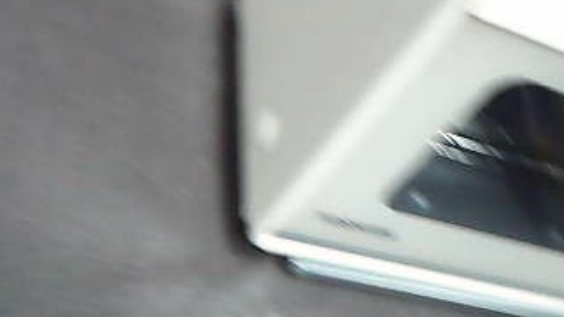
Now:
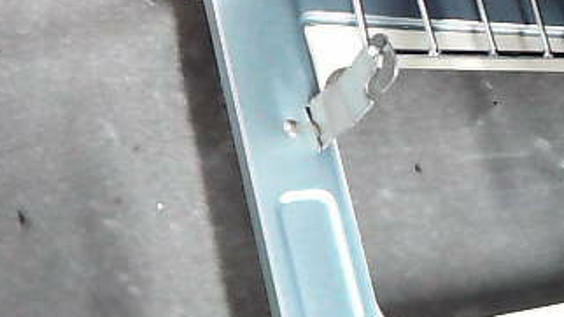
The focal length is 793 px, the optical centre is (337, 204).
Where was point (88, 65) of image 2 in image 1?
[180, 291]
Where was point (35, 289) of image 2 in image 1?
out of view
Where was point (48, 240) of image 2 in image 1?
out of view
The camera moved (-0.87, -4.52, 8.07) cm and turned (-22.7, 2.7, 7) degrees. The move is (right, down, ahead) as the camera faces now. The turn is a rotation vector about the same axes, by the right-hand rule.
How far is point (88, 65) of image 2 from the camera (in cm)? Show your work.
Same point in image 1: (180, 291)
Lens distortion: small
With the camera's turn undone = (180, 291) rotated by (22.7, -2.7, -7) degrees = (127, -8)
Parallax in y = -8 - 65 = -73 px
Pixels from centre = -8 - 204 = -212 px
Depth = (focal length * move down - pixels from centre * move ahead) / parallax = (793 * (-4.52) - (-212) * 8.07) / (-73) = (-3584.36 - (-1710.84)) / (-73) = -1873.52 / (-73) = 25.7 cm
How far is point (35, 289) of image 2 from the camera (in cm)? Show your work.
Same point in image 1: out of view, so can't triangulate
Depth by eye: about 22.9 cm
